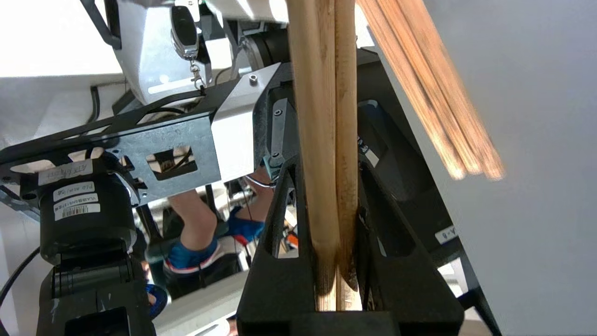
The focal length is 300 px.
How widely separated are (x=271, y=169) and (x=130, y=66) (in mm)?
330

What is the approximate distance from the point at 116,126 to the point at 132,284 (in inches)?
6.26

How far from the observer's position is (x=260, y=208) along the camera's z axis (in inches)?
54.07

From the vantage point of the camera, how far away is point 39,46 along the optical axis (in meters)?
0.707

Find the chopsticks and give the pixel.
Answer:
[326, 140]

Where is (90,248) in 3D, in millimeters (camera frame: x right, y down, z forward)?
(-199, 73, 294)

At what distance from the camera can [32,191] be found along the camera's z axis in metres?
0.297

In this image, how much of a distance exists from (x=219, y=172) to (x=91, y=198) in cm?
15.3

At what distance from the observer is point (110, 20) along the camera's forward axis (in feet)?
1.592

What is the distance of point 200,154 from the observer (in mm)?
372

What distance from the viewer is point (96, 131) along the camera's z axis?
30.6 cm

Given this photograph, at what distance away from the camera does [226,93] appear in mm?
349

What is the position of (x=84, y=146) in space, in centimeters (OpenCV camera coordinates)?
(-21.0, -2.6, 30.1)

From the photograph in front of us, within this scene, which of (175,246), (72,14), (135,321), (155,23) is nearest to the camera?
(135,321)

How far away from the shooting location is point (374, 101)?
359 mm

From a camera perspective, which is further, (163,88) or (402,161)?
(163,88)

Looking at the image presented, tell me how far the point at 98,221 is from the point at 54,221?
0.037 meters

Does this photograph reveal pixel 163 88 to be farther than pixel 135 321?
Yes
